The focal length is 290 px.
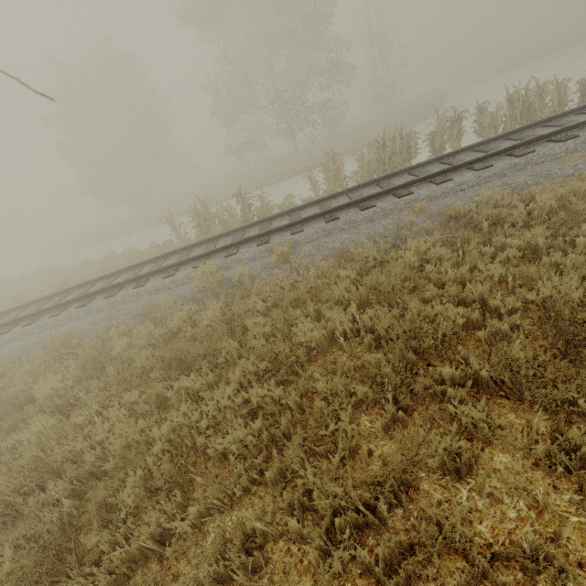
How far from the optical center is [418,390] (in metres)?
3.31

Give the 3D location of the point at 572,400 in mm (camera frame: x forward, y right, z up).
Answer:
(2793, 2666, -1026)

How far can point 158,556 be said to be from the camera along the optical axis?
9.92 ft

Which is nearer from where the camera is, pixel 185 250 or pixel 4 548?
pixel 4 548

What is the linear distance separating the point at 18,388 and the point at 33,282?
1575cm

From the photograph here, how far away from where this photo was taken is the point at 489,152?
7.59 meters

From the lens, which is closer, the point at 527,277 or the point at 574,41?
the point at 527,277

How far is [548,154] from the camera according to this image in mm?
6898

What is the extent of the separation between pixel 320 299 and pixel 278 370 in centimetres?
194

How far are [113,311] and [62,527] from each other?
570 cm

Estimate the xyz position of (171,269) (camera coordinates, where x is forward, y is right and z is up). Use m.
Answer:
(8.85, -3.67, 0.71)

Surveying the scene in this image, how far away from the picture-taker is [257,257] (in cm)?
779

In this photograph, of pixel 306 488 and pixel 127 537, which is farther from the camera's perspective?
pixel 127 537

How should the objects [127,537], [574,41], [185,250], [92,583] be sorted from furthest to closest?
[574,41] → [185,250] → [127,537] → [92,583]

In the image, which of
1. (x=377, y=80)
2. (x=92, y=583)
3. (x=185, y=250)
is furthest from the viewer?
(x=377, y=80)

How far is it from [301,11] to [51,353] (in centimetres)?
2566

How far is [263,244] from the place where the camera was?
813 cm

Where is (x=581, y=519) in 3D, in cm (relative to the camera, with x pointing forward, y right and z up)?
(225, 221, -174)

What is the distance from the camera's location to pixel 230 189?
22.9 metres

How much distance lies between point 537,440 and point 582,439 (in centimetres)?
42
